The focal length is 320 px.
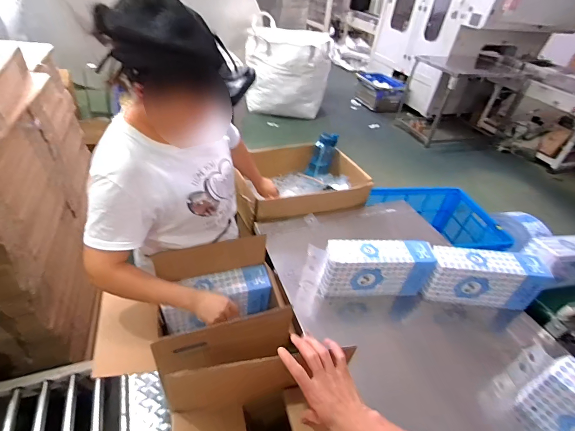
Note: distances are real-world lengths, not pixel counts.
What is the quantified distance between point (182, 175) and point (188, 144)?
0.12 m

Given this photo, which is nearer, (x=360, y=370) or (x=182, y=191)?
(x=182, y=191)

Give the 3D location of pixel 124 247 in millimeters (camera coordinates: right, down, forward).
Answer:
(-385, 76, 743)

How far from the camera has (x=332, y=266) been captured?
0.96m

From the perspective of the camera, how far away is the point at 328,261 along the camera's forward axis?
0.97m

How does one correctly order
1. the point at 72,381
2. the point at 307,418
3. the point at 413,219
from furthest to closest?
the point at 413,219 → the point at 72,381 → the point at 307,418

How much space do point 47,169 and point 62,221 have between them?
236mm

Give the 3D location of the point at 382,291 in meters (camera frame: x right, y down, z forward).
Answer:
(0.320, 0.253, 1.087)

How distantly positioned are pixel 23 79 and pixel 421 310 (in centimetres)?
164.6

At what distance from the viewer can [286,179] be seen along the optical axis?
167.7 centimetres

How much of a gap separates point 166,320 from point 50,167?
911mm

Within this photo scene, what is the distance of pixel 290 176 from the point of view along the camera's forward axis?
167.1cm

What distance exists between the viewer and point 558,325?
42.22 inches

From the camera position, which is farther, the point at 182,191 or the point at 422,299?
the point at 422,299

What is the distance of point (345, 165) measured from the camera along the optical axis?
5.610 feet

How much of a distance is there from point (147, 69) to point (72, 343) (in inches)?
45.92

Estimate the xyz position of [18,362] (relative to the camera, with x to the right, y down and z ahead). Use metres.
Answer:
(-0.982, 0.535, 1.146)

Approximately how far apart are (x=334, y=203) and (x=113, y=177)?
3.278 ft

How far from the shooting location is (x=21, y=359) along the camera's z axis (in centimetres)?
114.7

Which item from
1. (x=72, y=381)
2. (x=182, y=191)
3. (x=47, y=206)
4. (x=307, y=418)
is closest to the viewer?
(x=307, y=418)

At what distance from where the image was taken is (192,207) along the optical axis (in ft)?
2.68

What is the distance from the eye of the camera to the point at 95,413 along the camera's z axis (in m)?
1.03

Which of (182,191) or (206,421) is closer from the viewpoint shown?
(206,421)
